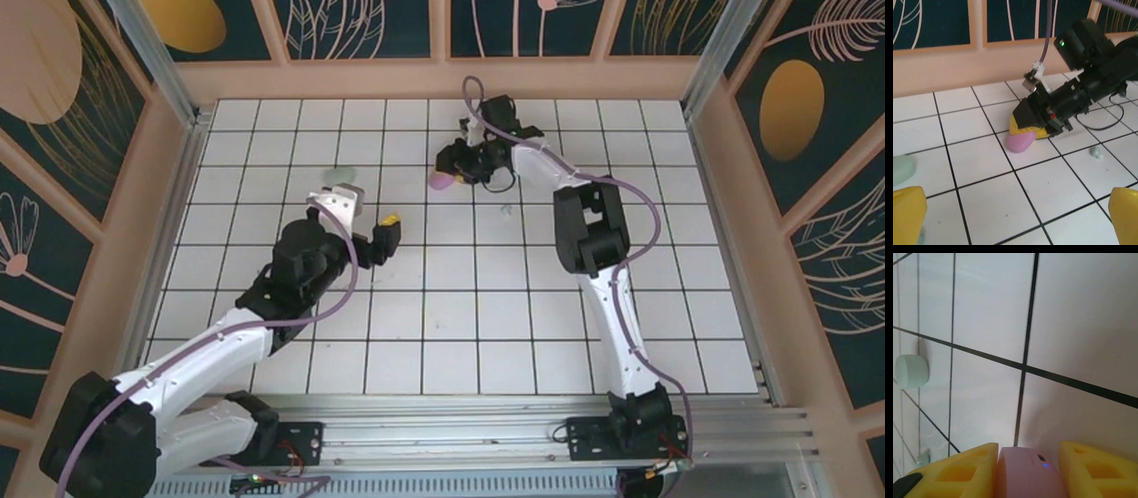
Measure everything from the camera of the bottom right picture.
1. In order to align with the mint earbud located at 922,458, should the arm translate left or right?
Looks like left.
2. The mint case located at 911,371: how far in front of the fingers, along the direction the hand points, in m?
The mint case located at 911,371: 0.133 m.
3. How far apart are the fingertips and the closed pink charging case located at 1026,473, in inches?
Something like 0.6 in.
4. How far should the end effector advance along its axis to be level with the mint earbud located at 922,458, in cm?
Close to 12.0 cm.
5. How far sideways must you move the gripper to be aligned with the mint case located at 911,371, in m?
It comes to 0.129 m to the left.
